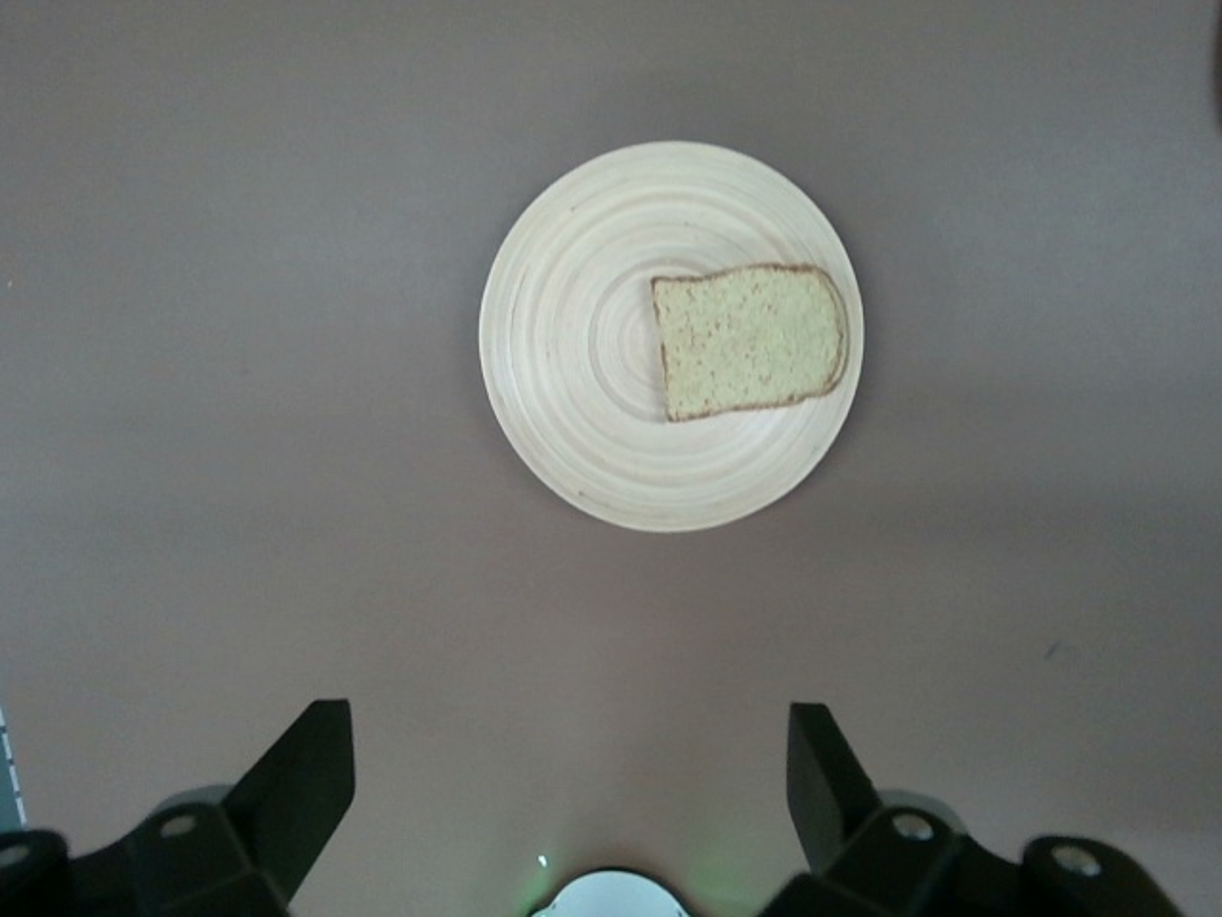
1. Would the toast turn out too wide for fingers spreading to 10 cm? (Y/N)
Y
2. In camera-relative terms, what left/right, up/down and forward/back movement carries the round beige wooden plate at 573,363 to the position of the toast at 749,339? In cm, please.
Right: 14.0 cm, up: 1.3 cm, back: 4.6 cm
